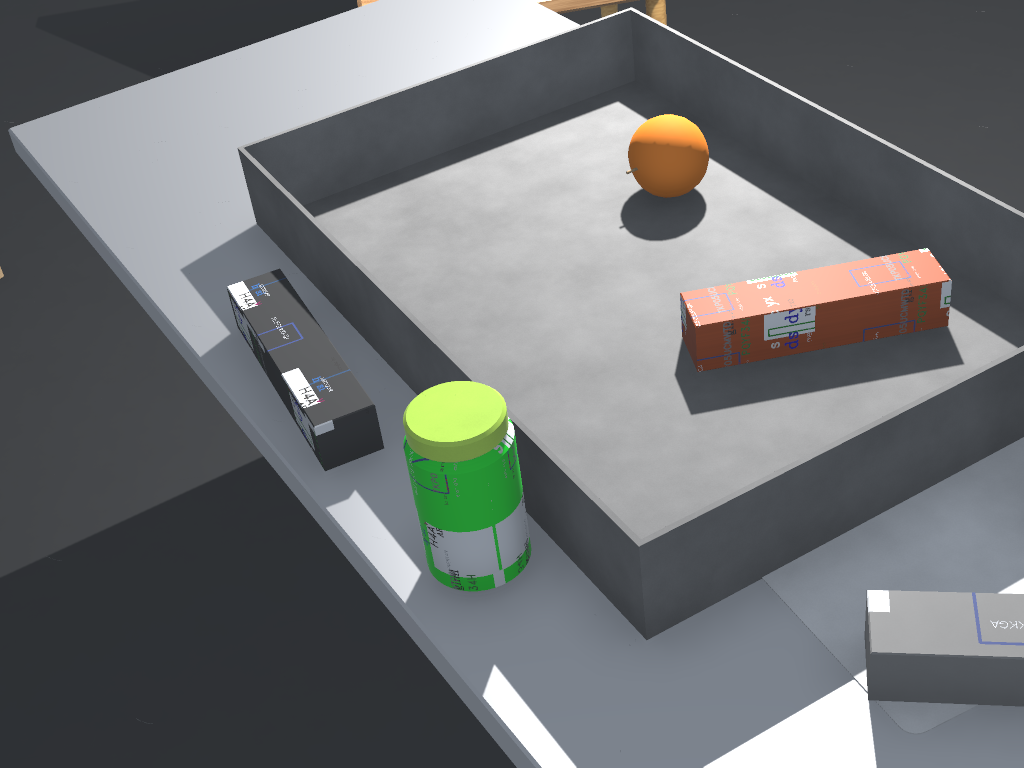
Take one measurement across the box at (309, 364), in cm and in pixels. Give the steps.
True span: about 5.1 cm
Endpoints: (274, 386), (335, 349)
Apparent span = sqrt((335 - 274)^2 + (386 - 349)^2) = 71 px
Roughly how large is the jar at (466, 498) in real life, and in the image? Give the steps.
True span: about 12.8 cm
Endpoints: (450, 382), (480, 590)
Apparent span = sqrt((480 - 450)^2 + (590 - 382)^2) = 210 px
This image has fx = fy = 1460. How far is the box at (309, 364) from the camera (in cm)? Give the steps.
Depth = focal length * true span / apparent span = 1460 * 5.1 / 71 = 104.9 cm
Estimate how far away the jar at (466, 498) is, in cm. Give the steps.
Depth = focal length * true span / apparent span = 1460 * 12.8 / 210 = 89.0 cm
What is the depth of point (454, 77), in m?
1.301
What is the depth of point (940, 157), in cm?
243.4
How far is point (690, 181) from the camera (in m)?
1.195
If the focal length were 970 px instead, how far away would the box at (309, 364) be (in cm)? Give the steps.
Depth = focal length * true span / apparent span = 970 * 5.1 / 71 = 69.7 cm
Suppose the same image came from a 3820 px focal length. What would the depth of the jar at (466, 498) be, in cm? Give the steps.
Depth = focal length * true span / apparent span = 3820 * 12.8 / 210 = 232.8 cm
